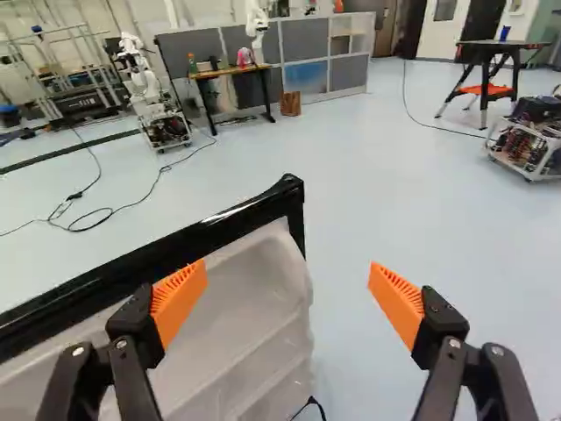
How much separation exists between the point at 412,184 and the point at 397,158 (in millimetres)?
467

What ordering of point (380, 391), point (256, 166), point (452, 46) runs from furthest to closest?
point (452, 46), point (256, 166), point (380, 391)

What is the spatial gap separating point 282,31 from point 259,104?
1.04 meters

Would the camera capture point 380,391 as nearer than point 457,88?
Yes

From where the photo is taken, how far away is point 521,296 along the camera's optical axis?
930 mm

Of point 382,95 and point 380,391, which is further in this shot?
point 382,95

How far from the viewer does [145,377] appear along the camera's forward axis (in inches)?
3.45

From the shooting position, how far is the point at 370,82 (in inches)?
186.93

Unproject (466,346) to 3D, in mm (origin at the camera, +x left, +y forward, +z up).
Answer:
(-92, 106, -66)

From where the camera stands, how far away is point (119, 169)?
91.13 inches

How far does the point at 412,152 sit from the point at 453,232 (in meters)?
1.13

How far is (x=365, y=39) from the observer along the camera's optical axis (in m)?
3.48

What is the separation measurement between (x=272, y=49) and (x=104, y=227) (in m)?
3.20

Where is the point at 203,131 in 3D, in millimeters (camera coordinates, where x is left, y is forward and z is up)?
(1258, 3090, 1318)

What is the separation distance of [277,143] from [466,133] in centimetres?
214.0

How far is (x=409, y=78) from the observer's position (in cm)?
475.5

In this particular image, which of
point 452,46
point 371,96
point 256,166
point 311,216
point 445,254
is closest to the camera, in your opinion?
point 445,254

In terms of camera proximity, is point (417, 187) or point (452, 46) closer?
point (417, 187)

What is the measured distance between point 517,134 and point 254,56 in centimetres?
293.4

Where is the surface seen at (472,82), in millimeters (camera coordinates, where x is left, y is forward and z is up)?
(-3561, 3911, 2668)

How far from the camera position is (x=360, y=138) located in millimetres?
2431

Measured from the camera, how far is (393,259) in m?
1.14

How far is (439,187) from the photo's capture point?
1.61 m
